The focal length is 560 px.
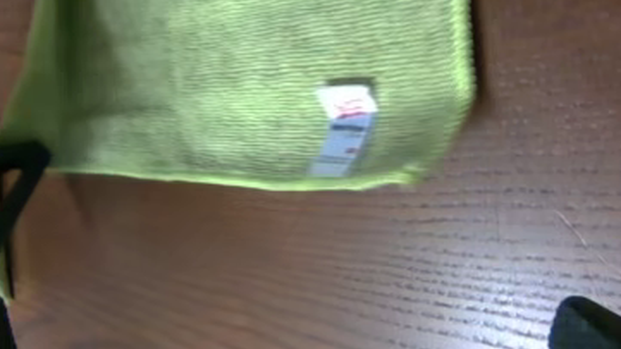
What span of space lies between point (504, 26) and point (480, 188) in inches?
2.05

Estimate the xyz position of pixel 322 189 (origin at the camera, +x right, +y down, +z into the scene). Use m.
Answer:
(0.005, 0.006, 0.227)

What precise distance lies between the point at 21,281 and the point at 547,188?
38.4 cm

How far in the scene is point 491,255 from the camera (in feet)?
0.618

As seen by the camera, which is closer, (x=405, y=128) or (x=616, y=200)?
(x=616, y=200)

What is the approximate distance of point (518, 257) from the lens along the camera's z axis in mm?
183

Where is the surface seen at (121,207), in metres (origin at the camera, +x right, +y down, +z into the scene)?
(-0.110, 0.019, 0.318)

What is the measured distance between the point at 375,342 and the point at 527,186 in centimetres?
8.6

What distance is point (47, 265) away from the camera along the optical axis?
1.262 feet

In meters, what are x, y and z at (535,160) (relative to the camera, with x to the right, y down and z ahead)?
(0.069, -0.004, 0.175)

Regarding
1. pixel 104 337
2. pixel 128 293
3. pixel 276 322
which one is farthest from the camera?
pixel 104 337

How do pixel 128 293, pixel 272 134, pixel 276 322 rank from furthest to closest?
pixel 128 293, pixel 276 322, pixel 272 134

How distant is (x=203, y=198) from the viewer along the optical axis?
0.893 feet

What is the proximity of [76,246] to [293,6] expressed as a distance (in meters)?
0.229

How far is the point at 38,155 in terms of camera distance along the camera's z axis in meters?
0.310

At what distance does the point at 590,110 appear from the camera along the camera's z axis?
0.164 m

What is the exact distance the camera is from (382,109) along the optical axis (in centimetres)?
19.9

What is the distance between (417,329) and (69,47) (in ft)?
0.821

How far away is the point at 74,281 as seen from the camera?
36.3cm

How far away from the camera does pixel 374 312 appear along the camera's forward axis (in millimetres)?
220

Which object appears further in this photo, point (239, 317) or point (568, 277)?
point (239, 317)

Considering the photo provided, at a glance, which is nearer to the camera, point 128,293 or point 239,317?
point 239,317
